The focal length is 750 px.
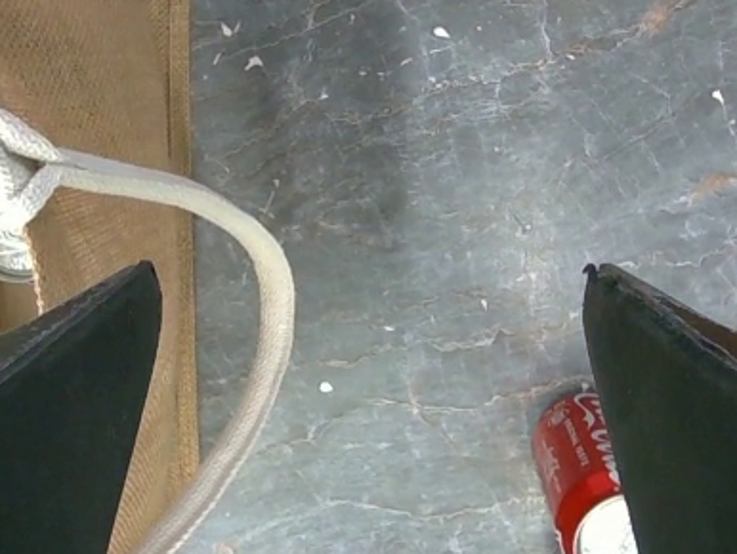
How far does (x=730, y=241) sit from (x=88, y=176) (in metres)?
0.356

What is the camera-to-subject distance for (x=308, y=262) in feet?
1.492

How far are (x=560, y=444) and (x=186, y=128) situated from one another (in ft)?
0.911

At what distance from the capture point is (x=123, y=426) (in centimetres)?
13.0

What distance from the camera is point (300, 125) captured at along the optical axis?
17.19 inches

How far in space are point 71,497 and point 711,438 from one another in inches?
3.47

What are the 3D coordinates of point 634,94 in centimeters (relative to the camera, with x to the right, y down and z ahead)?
(15.1, -10.4, 41.3)

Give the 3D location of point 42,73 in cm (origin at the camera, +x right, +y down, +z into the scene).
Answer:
(-13.1, -8.2, 29.4)

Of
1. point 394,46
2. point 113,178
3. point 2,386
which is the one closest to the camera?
point 2,386

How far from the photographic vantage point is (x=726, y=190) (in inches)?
16.54

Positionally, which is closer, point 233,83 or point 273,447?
point 233,83

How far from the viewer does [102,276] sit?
254 millimetres

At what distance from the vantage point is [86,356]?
0.114 metres

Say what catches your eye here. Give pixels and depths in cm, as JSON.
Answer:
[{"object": "bag", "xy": [94, 54], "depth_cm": 32.3}]

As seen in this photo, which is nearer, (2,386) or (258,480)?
(2,386)

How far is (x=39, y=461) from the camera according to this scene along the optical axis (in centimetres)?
10.0

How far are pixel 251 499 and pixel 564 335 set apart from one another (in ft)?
0.736

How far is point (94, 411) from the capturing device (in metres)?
0.117
